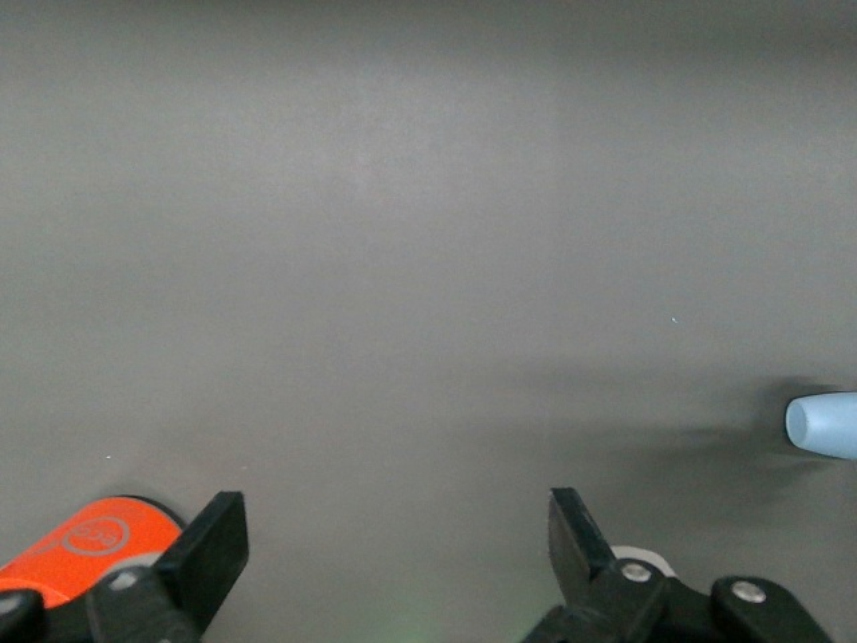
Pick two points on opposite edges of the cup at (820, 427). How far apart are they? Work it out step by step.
True size ≈ 6.3 cm
Endpoints: (820, 394), (820, 454)
Apparent size = 454 - 394 = 60 px
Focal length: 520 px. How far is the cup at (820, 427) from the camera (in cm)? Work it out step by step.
Depth = focal length × true size / apparent size = 520 × 6.3 / 60 = 54.6 cm
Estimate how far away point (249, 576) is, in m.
0.689
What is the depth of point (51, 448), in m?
0.681
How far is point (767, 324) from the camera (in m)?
0.570
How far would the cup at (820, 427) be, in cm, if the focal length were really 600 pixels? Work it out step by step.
Depth = focal length × true size / apparent size = 600 × 6.3 / 60 = 63.0 cm
